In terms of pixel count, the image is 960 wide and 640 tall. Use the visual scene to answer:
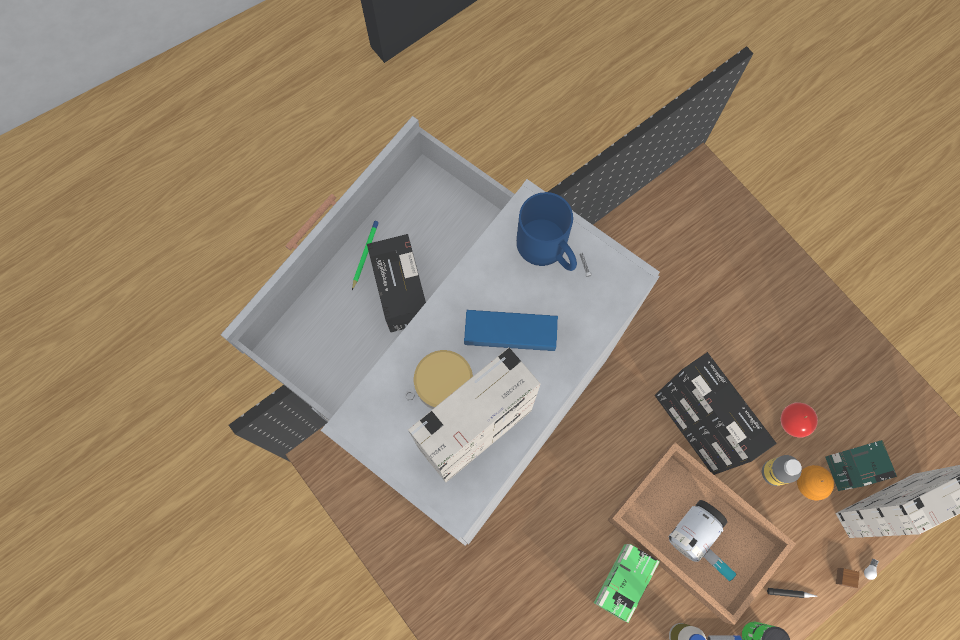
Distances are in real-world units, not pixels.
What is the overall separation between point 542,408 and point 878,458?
2.686 ft

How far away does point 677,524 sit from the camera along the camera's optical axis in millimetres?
1768

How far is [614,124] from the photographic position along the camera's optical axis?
3.063 m

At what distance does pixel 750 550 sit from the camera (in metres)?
1.754

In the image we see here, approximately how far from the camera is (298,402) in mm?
1561

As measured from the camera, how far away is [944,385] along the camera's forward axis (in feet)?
9.224

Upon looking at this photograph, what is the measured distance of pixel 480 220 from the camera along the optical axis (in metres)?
1.448

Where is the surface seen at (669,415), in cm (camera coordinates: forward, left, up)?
(182.6, -40.1, -20.2)

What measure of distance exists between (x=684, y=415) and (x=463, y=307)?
2.149 ft

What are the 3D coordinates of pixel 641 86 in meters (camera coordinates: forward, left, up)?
(3.104, -0.581, 0.840)

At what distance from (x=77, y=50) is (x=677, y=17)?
2114 millimetres

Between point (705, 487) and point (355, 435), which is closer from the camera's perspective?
point (355, 435)

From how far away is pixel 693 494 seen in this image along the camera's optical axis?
1784mm

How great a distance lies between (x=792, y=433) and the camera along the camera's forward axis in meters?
1.778

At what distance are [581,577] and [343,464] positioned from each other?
54.1 centimetres

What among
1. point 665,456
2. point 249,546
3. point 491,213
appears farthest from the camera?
point 249,546

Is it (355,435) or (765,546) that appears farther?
(765,546)

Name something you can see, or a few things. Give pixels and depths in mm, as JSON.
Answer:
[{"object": "mug", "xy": [545, 225], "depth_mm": 1323}, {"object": "box", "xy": [397, 280], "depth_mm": 1335}]
